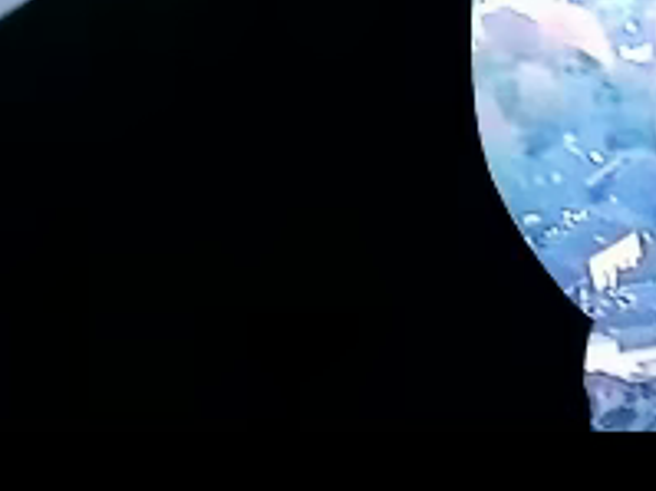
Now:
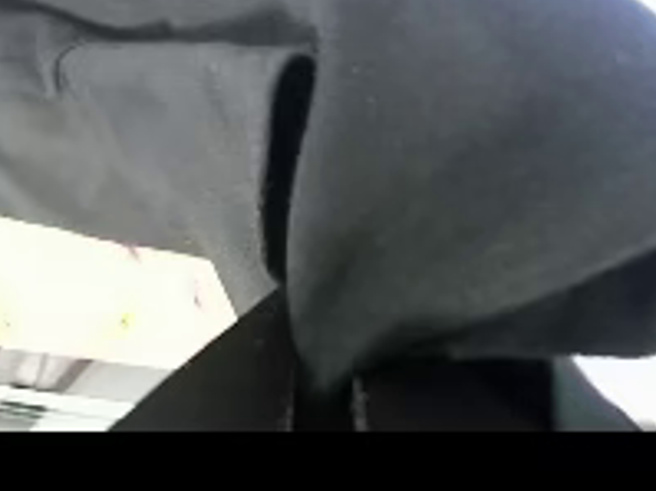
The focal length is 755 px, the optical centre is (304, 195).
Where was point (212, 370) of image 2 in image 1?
on the gripper
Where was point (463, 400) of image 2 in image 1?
on the gripper
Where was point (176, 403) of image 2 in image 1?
on the gripper
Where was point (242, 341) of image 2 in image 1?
on the gripper
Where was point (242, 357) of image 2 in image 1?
on the gripper
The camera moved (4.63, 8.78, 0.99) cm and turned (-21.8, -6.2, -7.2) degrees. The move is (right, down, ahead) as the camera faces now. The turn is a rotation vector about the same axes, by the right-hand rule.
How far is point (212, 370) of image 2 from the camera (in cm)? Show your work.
Same point in image 1: it moves with the camera, so can't triangulate
Depth ~ 11.5 cm
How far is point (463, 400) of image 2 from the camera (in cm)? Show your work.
Same point in image 1: it moves with the camera, so can't triangulate
Depth ~ 10.8 cm
